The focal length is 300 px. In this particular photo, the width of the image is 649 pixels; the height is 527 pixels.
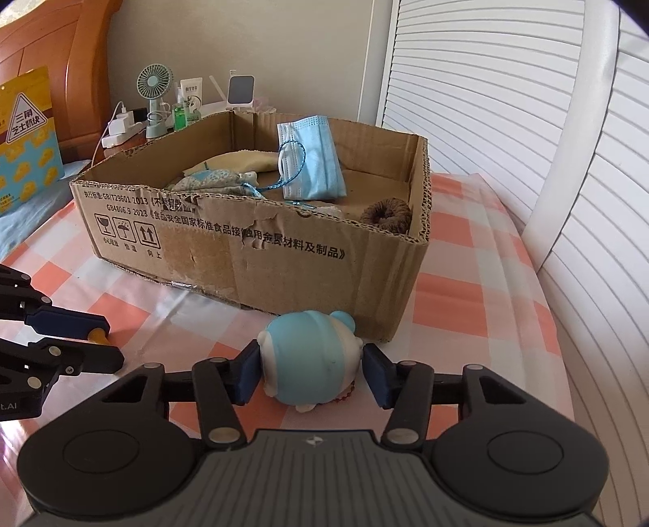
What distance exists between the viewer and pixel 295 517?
0.035 m

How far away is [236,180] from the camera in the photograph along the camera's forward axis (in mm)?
247

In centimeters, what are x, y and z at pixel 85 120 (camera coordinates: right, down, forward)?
(-64.5, -44.7, 58.1)

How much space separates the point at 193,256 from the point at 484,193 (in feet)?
1.273

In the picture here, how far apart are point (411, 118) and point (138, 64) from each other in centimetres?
86.0

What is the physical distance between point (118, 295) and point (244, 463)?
0.665 ft

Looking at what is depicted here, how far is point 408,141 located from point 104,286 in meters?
0.343

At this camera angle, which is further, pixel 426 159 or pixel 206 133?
pixel 206 133

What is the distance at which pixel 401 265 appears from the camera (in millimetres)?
134

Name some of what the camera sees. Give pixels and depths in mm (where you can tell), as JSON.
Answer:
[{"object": "yellow snack bag", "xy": [24, 137]}, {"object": "small fan", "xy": [152, 101], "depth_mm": 628}, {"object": "cardboard box", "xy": [259, 251], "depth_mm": 155}]

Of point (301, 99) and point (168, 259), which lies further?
point (301, 99)

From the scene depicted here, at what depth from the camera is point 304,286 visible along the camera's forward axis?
161 mm

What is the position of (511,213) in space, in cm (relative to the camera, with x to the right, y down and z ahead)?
(29.3, -9.5, 37.0)

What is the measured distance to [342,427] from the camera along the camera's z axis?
139mm

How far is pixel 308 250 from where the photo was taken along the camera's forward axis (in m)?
0.145

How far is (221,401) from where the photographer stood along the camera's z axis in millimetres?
71

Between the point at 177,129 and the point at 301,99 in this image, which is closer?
the point at 177,129

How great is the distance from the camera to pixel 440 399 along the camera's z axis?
0.087m
